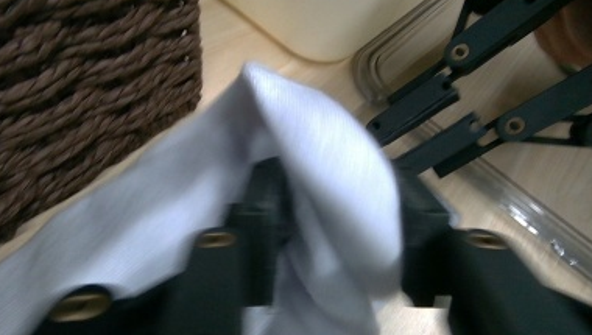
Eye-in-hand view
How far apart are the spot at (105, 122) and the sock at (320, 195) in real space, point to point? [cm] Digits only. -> 7.8
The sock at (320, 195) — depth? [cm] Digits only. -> 7.8
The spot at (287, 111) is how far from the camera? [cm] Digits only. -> 7.9
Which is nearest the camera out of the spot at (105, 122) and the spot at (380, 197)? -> spot at (380, 197)
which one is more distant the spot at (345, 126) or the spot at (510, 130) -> spot at (510, 130)
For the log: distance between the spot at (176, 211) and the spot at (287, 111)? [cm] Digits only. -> 4.5
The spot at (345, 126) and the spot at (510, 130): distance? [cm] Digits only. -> 6.2
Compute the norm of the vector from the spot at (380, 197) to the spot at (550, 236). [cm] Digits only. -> 12.4
